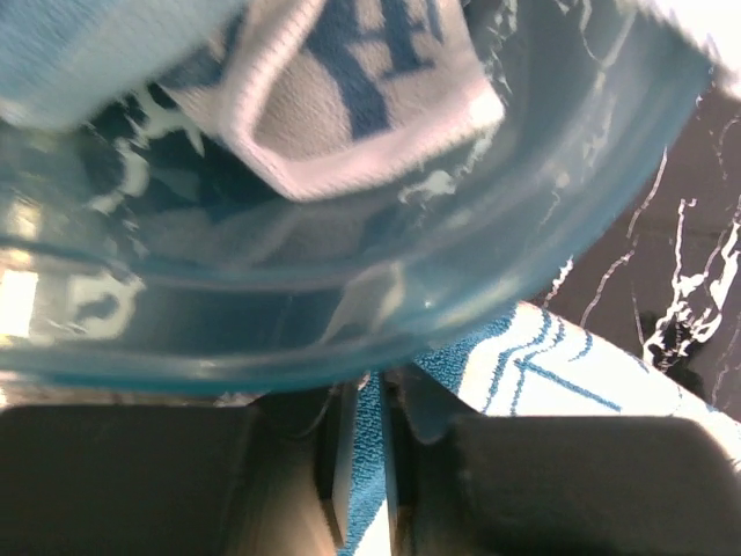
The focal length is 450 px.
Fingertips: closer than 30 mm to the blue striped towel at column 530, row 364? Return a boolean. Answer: false
